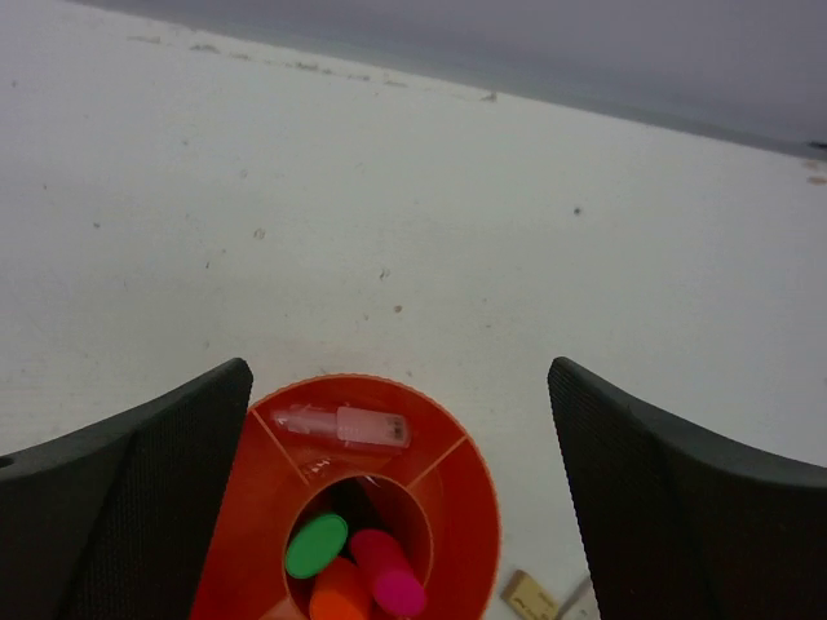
quick check: the orange organizer at x=481, y=517 left or right of the tool tip
Confirmed: right.
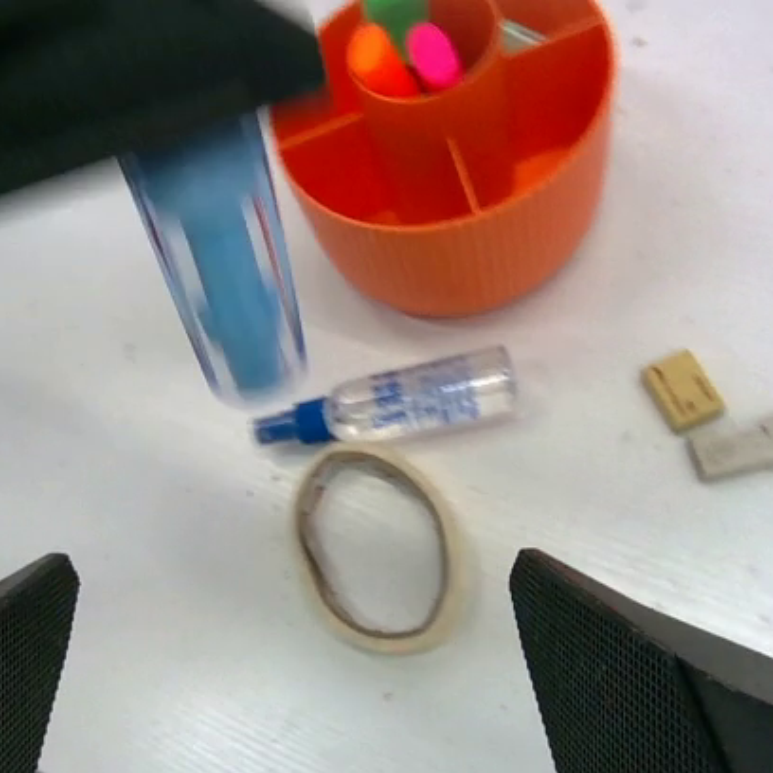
quick check: the pale grey block at x=762, y=440 left or right of the tool tip
Confirmed: right.
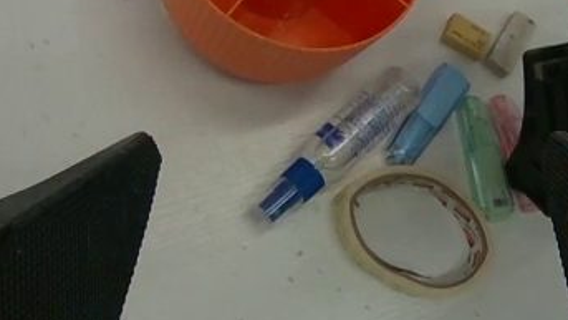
quick check: the blue-tipped pen left or right of the tool tip
Confirmed: left.
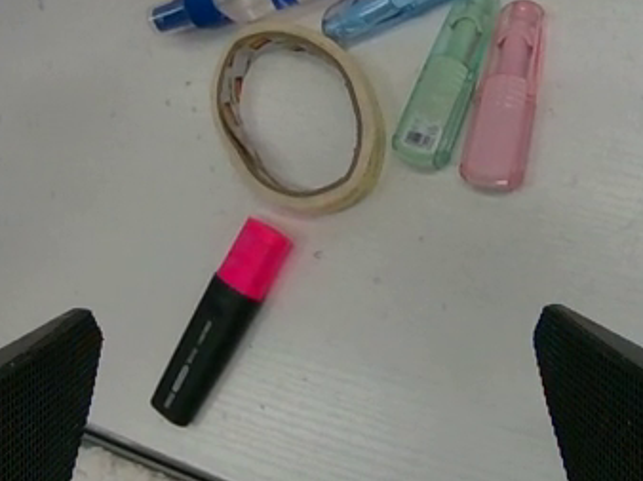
quick check: the pink highlighter left or right of the tool tip
Confirmed: left.
